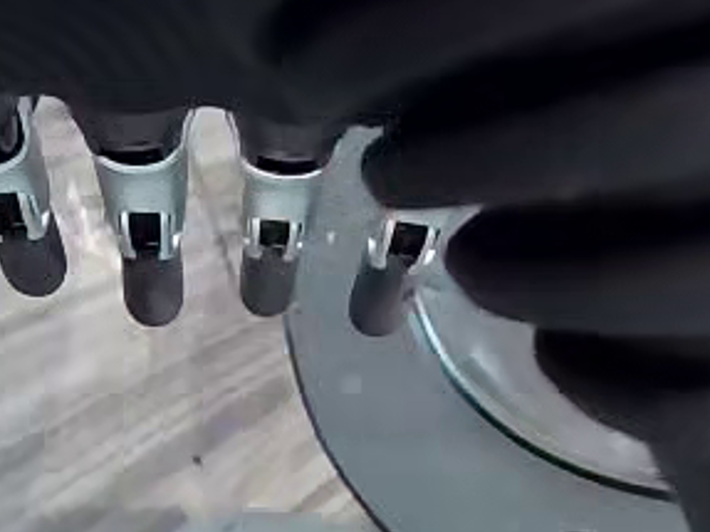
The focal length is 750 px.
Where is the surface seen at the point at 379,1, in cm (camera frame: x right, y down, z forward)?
(0.2, -2.0, 6.2)

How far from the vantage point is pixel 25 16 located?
0.07 meters

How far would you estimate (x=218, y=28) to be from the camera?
72 mm

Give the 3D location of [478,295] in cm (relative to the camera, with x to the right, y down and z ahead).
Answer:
(1.4, 0.4, 8.5)

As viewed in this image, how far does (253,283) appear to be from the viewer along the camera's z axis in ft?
0.69

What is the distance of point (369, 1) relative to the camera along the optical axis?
0.205ft

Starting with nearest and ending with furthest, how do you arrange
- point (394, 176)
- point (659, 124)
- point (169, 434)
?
1. point (659, 124)
2. point (394, 176)
3. point (169, 434)

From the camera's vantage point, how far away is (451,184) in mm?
73

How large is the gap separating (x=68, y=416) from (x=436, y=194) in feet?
1.81

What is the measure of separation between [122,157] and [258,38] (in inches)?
3.37

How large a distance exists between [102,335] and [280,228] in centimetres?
45.6

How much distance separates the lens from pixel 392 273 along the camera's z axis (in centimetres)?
19.4

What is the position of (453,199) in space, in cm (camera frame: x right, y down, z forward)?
(0.9, -0.6, 7.5)

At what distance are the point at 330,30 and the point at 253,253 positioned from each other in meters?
0.14

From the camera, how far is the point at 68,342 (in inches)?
22.53

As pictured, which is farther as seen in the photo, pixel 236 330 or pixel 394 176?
pixel 236 330

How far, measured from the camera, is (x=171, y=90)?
0.265ft

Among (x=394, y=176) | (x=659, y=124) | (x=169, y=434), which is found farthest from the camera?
(x=169, y=434)

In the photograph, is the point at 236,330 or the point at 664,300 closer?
the point at 664,300

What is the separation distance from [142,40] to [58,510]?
55.3 centimetres

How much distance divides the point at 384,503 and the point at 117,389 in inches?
14.21

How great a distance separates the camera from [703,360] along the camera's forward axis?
0.07 m

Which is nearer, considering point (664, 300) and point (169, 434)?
point (664, 300)
